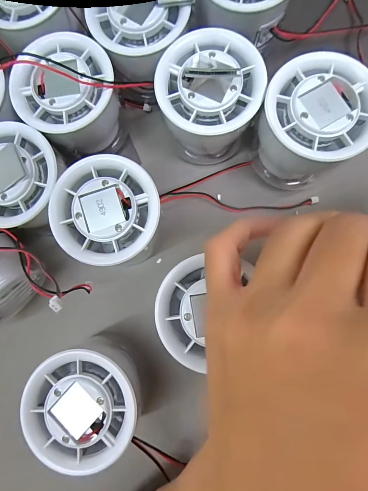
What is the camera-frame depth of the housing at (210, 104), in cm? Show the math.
Opposite edges: (210, 27), (210, 164)
True size across the line of sight: about 8.3 cm
Apparent size = 164 - 27 = 137 px
Focal length: about 300 px
Depth = focal length * true size / apparent size = 300 * 8.3 / 137 = 18.2 cm
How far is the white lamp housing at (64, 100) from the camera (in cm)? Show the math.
Opposite edges: (71, 31), (71, 151)
True size across the line of sight: about 7.4 cm
Apparent size = 151 - 31 = 120 px
Depth = focal length * true size / apparent size = 300 * 7.4 / 120 = 18.5 cm
